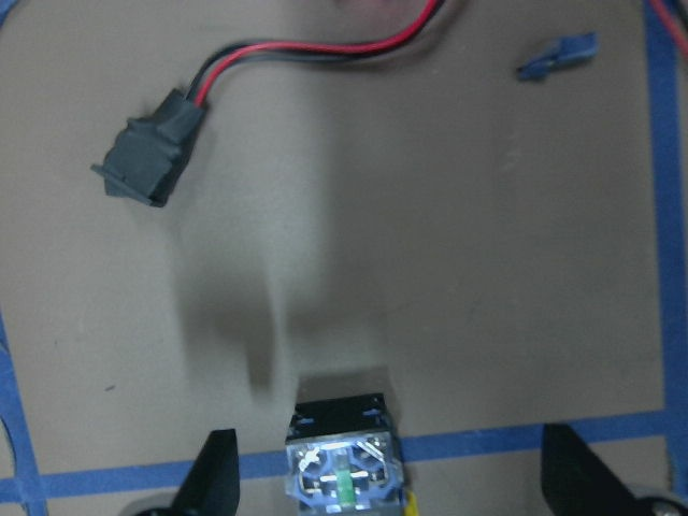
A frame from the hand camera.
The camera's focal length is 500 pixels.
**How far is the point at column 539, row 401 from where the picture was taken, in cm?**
18.0 centimeters

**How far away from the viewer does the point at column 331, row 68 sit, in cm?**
16.3 centimeters

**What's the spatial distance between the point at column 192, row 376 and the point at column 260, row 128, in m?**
0.091 meters

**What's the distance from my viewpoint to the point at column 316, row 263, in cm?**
17.3 centimeters

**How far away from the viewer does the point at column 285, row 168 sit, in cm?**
16.8 centimeters

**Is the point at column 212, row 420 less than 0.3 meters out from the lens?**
Yes

